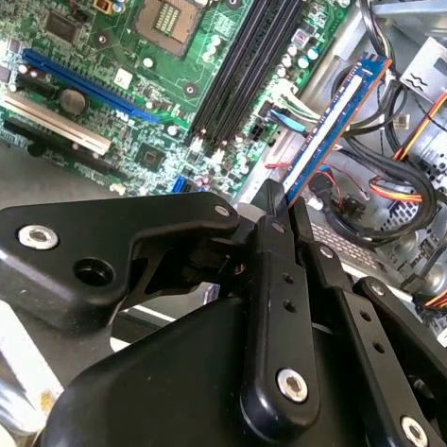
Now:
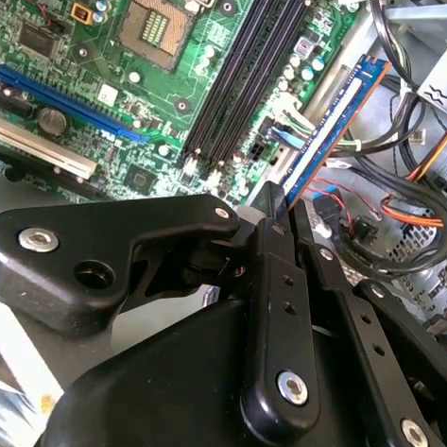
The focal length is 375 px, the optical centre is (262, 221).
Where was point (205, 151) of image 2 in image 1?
[210, 132]
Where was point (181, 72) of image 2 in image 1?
[190, 59]
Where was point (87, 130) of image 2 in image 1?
[103, 111]
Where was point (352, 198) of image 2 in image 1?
[343, 179]
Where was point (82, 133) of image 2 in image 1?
[99, 113]
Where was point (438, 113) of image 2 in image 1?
[419, 99]
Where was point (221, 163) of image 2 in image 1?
[224, 142]
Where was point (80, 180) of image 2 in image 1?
[96, 155]
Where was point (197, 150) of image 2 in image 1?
[203, 130]
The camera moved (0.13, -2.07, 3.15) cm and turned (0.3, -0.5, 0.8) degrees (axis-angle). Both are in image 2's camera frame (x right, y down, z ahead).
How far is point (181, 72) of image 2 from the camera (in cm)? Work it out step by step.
Same point in image 1: (190, 59)
Lens distortion: small
Corrected for the turn = (190, 59) rotated by (-0.3, 0.5, -0.8) degrees = (191, 63)
Shift in x = 191 − 181 = 10 px
Pixels from centre = 191 − 262 = -71 px
Depth = (focal length × move right − pixels from centre × move ahead) ÷ shift = (375 × 0.13 − (-71) × 3.15) ÷ 10 = (48.75 − (-223.65)) ÷ 10 = 272.4 ÷ 10 = 27.2 cm
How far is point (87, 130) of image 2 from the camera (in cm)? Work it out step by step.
Same point in image 1: (103, 111)
Lens distortion: small
Corrected for the turn = (103, 111) rotated by (-0.3, 0.5, -0.8) degrees = (106, 116)
Shift in x = 106 − 87 = 19 px
Pixels from centre = 106 − 262 = -156 px
Depth = (focal length × move right − pixels from centre × move ahead) ÷ shift = (375 × 0.13 − (-156) × 3.15) ÷ 19 = (48.75 − (-491.4)) ÷ 19 = 540.15 ÷ 19 = 28.4 cm
